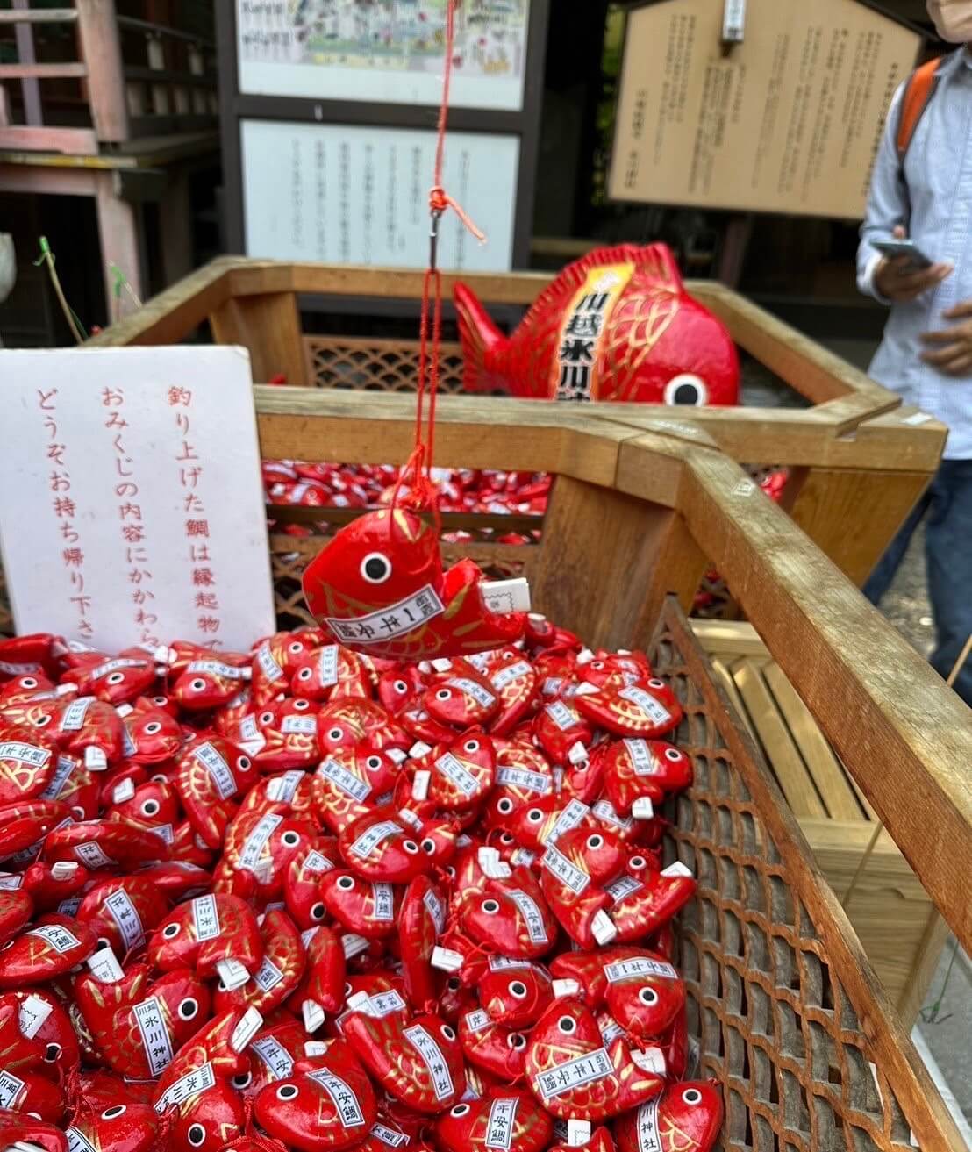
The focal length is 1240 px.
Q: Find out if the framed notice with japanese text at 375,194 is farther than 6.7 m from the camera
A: Nope.
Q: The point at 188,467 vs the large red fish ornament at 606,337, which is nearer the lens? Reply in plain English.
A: Of the large red fish ornament at 606,337 and the point at 188,467, the one nearer the lens is the point at 188,467.
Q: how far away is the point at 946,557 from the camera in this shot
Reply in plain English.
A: The camera is separated from the point at 946,557 by 1.82 m.
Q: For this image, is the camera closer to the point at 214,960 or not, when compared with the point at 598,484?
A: Yep.
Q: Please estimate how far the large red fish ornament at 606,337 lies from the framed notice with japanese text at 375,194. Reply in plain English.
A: Going straight from the large red fish ornament at 606,337 to the framed notice with japanese text at 375,194 covers 1.08 m.
